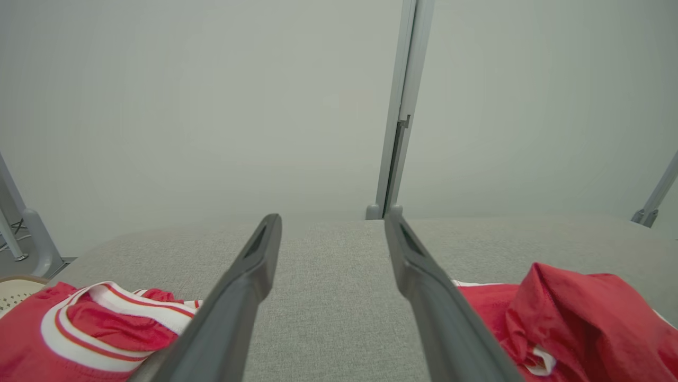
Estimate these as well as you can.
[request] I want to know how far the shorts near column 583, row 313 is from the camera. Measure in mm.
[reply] The shorts near column 583, row 313 sits about 187 millimetres away.
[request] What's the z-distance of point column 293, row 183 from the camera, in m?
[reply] Estimated at 0.736 metres.
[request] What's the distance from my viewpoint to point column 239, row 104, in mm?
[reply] Depth: 623 millimetres.
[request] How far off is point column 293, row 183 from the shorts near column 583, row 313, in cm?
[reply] That's roughly 64.8 centimetres.
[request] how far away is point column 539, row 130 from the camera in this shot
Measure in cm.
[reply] Roughly 75.4 centimetres.
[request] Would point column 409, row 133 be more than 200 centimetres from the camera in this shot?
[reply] nope
